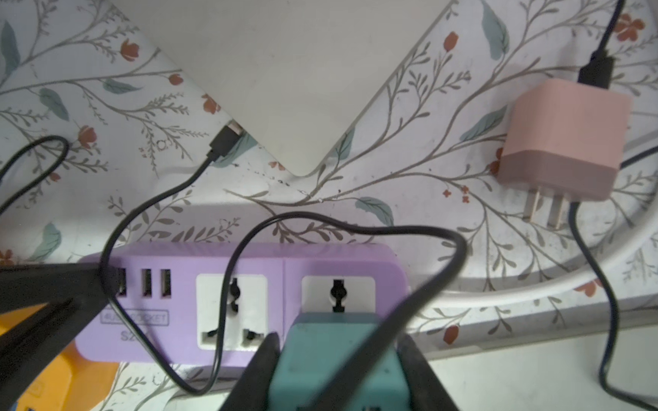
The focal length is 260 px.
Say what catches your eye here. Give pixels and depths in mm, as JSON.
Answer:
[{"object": "teal charger", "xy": [312, 336], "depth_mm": 91}, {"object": "counter", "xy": [431, 140], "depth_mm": 140}, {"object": "purple strip", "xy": [253, 258], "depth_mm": 120}, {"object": "pink charger", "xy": [564, 140], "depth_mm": 110}]

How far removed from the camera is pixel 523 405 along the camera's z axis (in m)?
0.128

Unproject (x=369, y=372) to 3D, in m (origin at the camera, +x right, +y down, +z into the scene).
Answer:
(0.011, 0.040, 0.064)

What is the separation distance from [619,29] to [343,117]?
0.155m

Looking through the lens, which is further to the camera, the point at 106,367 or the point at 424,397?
the point at 106,367

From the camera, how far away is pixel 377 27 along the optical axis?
0.125 metres

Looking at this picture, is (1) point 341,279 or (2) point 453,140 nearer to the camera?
(1) point 341,279

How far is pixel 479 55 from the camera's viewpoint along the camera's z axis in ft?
0.447

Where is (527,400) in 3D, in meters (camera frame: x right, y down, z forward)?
(0.103, 0.094, 0.128)

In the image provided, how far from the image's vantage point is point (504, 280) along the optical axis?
0.140 metres

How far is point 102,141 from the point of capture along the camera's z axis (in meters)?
0.156

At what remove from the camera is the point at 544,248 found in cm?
13.7

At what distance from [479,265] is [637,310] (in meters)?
0.089

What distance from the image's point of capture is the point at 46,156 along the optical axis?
15.9cm

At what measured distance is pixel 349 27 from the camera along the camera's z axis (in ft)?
0.415

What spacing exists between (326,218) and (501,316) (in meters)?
0.112

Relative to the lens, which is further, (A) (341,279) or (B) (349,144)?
(B) (349,144)
